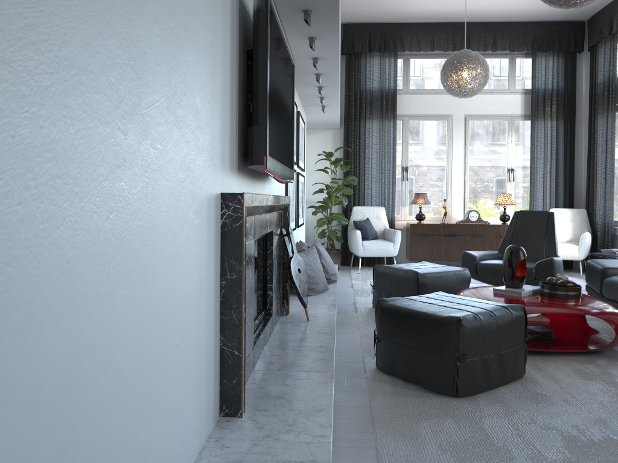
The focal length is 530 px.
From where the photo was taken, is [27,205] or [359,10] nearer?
[27,205]

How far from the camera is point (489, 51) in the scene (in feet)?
23.8

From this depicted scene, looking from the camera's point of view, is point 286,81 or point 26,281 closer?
point 26,281

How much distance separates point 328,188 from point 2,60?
5987 millimetres

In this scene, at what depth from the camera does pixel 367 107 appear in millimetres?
7223

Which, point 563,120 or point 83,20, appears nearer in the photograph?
point 83,20

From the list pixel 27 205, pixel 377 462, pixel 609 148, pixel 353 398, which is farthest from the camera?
pixel 609 148

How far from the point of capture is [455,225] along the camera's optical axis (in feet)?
22.4

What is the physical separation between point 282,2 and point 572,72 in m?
5.76

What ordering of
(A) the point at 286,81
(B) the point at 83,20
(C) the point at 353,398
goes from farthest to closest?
(A) the point at 286,81 → (C) the point at 353,398 → (B) the point at 83,20

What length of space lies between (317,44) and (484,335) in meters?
2.03

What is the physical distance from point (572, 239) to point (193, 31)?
21.6 ft

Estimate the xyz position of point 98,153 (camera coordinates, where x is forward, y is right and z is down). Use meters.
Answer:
(0.89, -0.35, -0.09)

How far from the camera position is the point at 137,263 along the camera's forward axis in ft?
3.50

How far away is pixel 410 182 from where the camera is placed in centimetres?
736

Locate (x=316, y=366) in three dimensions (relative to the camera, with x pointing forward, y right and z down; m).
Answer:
(2.38, 0.03, 0.70)

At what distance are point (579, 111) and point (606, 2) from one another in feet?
4.64

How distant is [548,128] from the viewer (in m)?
7.12

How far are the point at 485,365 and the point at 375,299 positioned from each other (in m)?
1.88

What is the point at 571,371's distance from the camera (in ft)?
9.23

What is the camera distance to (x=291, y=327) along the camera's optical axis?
3.11 m

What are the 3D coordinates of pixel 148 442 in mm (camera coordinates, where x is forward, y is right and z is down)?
(1144, -343, 498)

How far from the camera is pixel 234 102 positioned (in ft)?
6.63
